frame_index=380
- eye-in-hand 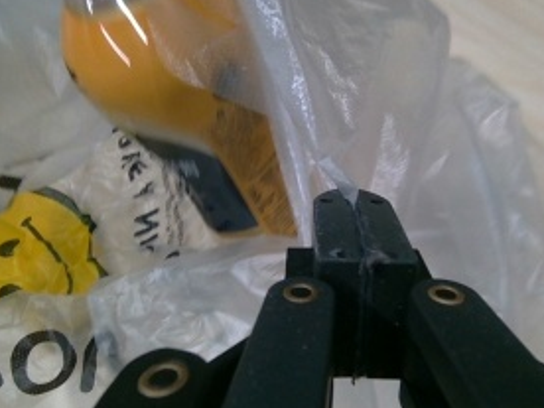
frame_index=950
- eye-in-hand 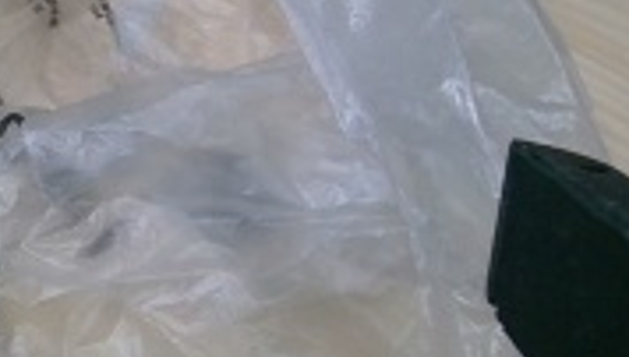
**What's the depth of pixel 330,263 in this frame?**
About 8.3 inches.

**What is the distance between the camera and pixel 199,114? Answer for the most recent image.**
About 8.5 inches.

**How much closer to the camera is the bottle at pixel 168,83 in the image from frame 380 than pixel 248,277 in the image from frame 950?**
3.9 inches.

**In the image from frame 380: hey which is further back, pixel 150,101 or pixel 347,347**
Pixel 150,101.

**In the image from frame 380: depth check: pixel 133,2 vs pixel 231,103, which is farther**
Pixel 231,103.

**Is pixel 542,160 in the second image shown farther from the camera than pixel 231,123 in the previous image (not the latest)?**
No.

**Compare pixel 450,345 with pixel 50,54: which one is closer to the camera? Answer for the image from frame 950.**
Pixel 450,345.

